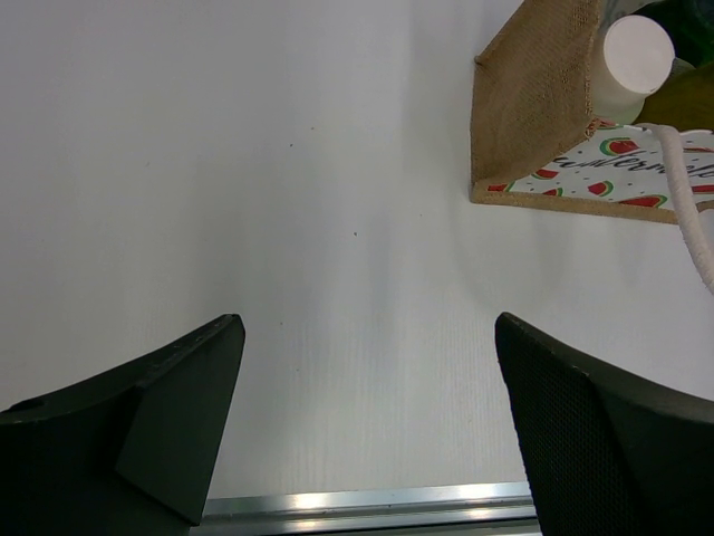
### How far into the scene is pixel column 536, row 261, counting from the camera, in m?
0.39 m.

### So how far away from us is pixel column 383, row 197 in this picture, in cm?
38 cm.

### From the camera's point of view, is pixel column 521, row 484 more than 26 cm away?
Yes.

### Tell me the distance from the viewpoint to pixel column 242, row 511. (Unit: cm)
33 cm.

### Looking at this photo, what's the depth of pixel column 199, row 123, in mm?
362 mm.

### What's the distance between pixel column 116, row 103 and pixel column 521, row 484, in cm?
46 cm.

